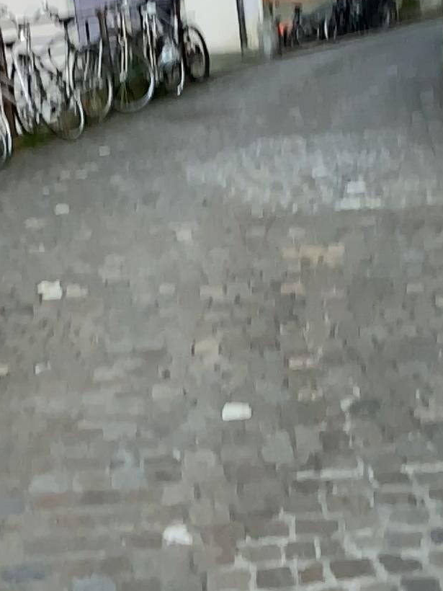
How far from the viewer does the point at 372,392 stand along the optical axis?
3438 millimetres

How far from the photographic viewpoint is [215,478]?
2.97 metres

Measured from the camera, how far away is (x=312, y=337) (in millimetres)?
3951

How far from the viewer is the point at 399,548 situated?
2566 millimetres

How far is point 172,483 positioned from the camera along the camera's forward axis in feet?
9.70

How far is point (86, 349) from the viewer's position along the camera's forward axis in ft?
13.2

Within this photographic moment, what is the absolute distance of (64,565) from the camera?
8.51 feet
